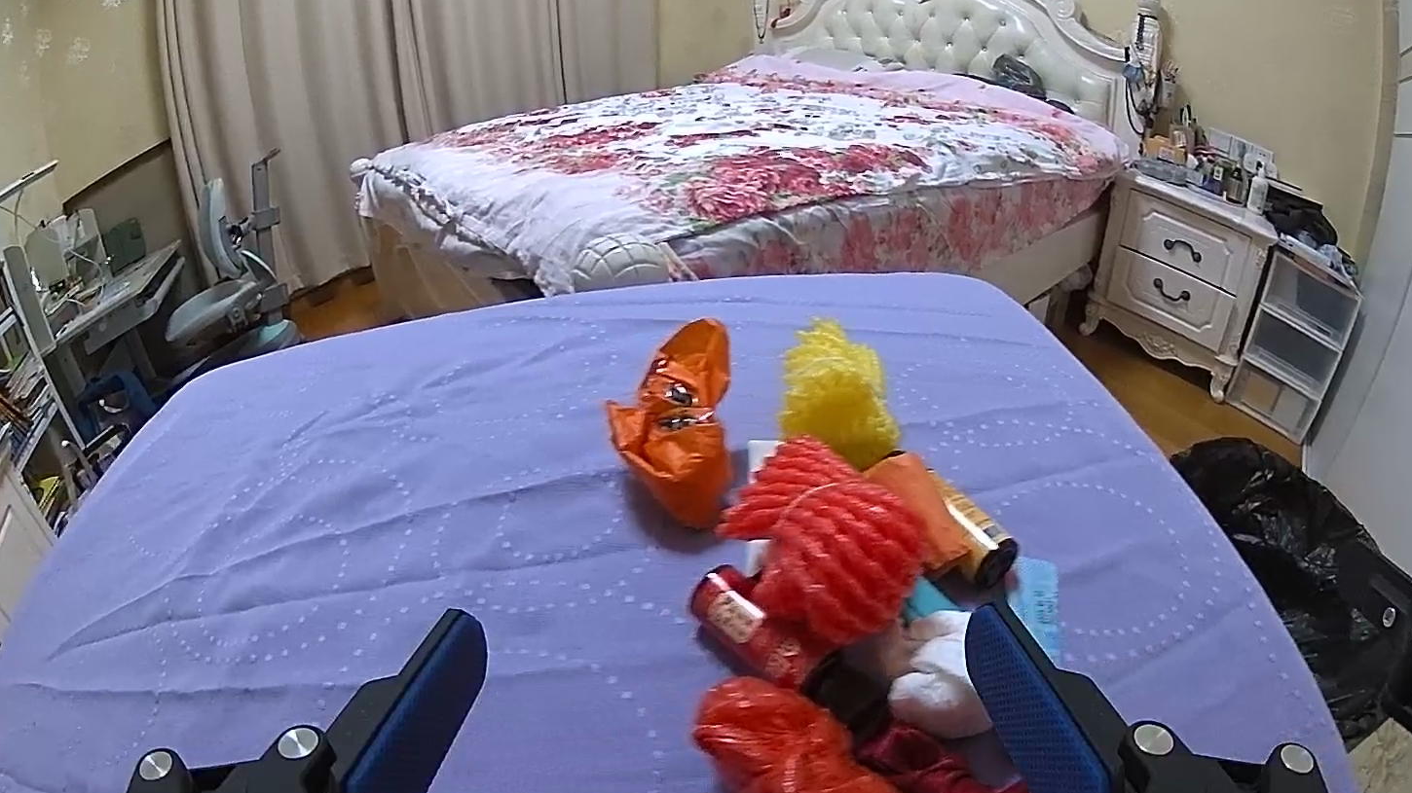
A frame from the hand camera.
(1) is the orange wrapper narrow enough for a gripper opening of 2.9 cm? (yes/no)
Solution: No
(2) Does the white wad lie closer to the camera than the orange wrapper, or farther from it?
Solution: Closer
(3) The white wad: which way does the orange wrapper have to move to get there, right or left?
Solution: Right
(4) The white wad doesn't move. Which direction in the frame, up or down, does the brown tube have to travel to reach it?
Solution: Down
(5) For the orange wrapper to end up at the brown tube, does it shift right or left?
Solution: Right
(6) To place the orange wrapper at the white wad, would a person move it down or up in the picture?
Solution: Down
